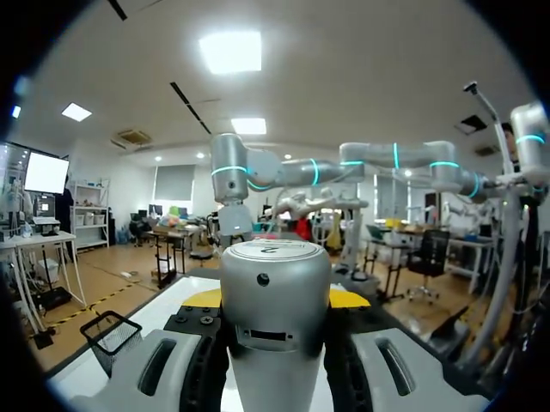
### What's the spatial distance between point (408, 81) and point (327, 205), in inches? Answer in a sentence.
The real-world distance between point (408, 81) and point (327, 205) is approximately 75.4 in.

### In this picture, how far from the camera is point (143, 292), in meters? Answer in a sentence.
Point (143, 292) appears at a camera distance of 1.613 m.

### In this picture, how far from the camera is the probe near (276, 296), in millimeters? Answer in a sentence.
The estimated depth of the probe near (276, 296) from the camera is 66 mm.

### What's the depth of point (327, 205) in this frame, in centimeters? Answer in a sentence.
The distance between the lens and point (327, 205) is 160.9 cm.

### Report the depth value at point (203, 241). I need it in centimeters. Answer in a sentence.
Point (203, 241) has a depth from the camera of 341.7 cm.

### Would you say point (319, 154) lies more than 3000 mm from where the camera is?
yes

